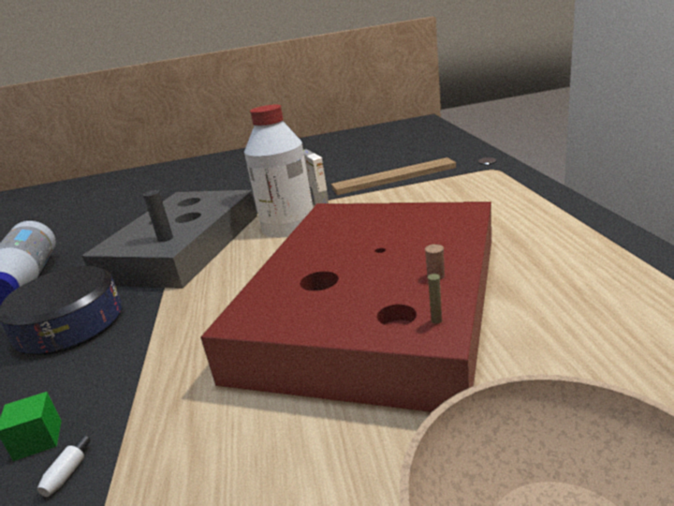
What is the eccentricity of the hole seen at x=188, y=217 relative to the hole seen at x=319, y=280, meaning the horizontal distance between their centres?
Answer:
0.226 m
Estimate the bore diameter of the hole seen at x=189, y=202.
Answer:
0.026 m
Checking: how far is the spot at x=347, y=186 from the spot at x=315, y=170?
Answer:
0.075 m
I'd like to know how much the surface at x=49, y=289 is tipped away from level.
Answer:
0°
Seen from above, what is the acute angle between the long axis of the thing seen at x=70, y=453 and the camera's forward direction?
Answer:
16°
